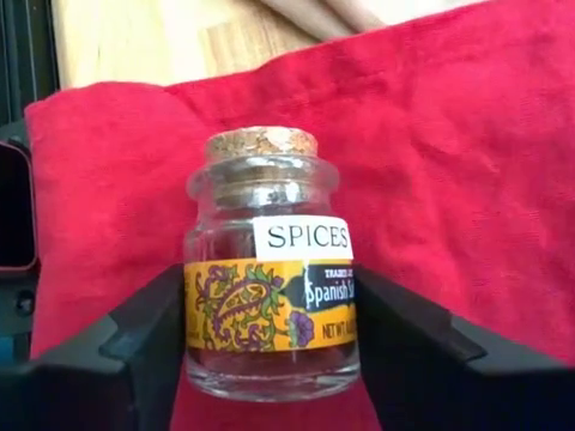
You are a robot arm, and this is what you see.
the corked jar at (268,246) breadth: 1.5 inches
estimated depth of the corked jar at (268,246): 3.2 inches
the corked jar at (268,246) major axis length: 2.3 inches
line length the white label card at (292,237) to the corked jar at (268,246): 0.2 inches
